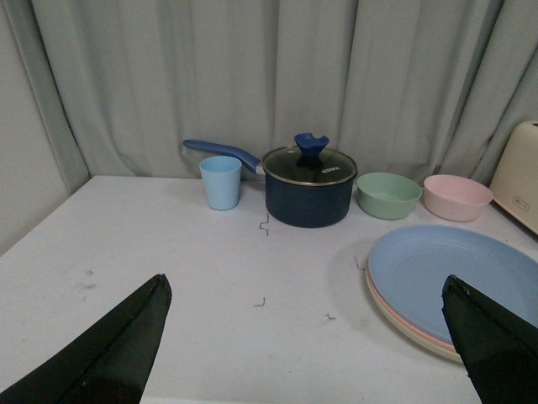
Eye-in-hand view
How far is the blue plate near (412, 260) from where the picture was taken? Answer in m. 0.500 metres
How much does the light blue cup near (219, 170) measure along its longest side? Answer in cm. 10.3 centimetres
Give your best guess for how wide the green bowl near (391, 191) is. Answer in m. 0.114 metres
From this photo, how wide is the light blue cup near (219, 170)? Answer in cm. 6.5 centimetres
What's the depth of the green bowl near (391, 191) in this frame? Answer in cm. 67.8 centimetres
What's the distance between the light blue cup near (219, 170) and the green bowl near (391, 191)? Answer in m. 0.345 metres
